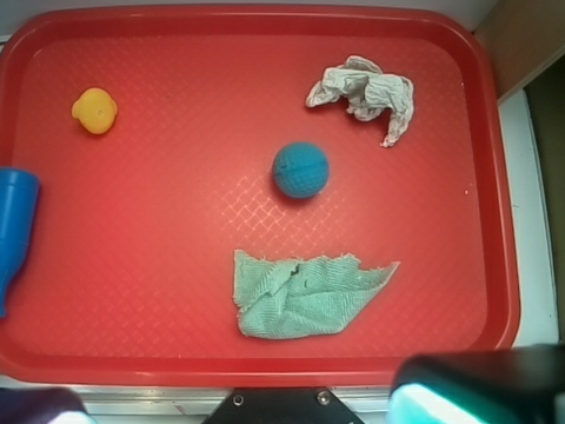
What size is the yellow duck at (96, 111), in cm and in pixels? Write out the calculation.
Physical span ≈ 3.0 cm
Opposite edges: (80, 96), (111, 124)
Span in the image = √((111 − 80)² + (124 − 96)²) = 42 px
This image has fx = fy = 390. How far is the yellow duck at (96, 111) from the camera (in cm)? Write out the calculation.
Distance from the camera = focal length × physical span ÷ span in the image = 390 × 3.0 ÷ 42 = 27.9 cm
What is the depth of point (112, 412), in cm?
28.9
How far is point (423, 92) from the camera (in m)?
0.324
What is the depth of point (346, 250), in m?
0.305
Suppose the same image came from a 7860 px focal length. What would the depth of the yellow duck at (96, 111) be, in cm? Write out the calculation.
Distance from the camera = focal length × physical span ÷ span in the image = 7860 × 3.0 ÷ 42 = 561.4 cm
